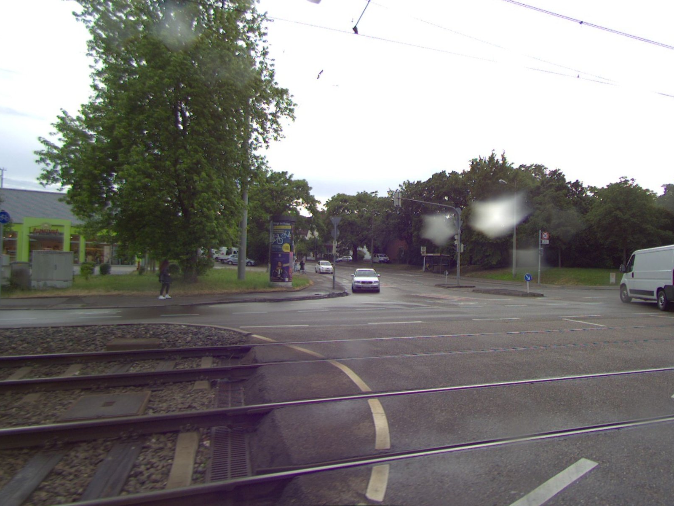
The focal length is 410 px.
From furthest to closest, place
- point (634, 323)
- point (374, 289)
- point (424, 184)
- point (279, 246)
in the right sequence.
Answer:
point (424, 184)
point (374, 289)
point (279, 246)
point (634, 323)

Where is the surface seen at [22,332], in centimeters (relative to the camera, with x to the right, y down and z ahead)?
(-554, 136, 768)

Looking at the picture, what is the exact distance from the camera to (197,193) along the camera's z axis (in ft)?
54.8

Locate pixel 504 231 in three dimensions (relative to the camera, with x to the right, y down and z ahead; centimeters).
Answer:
(1892, -237, 4585)

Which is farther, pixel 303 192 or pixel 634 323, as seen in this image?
pixel 303 192

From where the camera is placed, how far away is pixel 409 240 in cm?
6810

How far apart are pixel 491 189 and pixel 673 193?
17.3 m

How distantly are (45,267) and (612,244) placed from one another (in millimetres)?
46850

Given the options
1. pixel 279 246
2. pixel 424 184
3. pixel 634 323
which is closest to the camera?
pixel 634 323

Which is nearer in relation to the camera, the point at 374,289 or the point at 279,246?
the point at 279,246

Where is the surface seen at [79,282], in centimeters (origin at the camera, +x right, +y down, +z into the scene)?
(-1071, 119, 1803)

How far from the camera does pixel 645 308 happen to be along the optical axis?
1329cm

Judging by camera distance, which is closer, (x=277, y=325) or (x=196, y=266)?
(x=277, y=325)

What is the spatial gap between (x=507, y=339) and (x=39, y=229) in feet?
168

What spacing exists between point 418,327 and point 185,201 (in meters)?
11.9

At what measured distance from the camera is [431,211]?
191 feet

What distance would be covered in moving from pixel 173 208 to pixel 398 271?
37.5 m

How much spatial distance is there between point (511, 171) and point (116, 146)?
174ft

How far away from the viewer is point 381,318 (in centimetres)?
1051

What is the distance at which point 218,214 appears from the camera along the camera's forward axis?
2010 centimetres

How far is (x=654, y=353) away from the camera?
665cm

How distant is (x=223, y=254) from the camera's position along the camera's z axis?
216 ft

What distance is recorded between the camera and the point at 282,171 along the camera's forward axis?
64.7 meters
